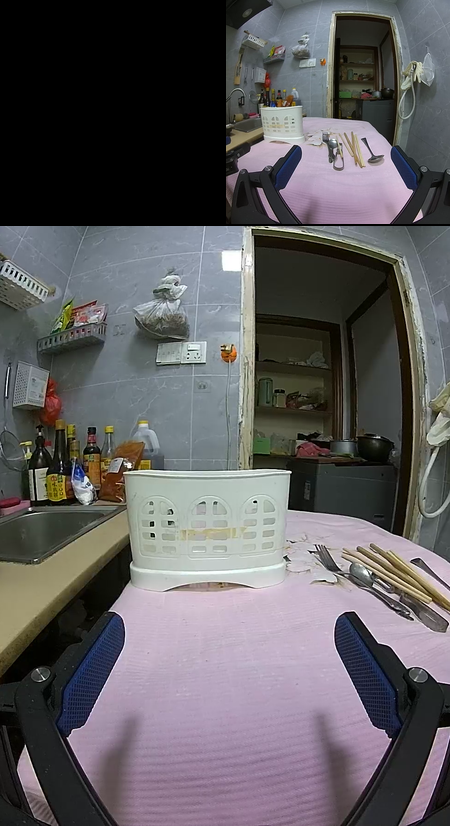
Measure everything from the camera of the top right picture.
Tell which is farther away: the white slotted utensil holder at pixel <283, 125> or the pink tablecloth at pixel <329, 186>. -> The white slotted utensil holder, I'd say.
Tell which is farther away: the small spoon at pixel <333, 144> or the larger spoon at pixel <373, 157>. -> The small spoon, I'd say.
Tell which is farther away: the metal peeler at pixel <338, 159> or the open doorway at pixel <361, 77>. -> The open doorway, I'd say.
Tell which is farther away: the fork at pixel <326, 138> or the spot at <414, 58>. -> The spot at <414, 58>, I'd say.
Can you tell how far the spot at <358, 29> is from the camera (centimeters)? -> I'd estimate 165.0 centimeters.
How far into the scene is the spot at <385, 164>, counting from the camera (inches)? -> 8.4 inches or so.
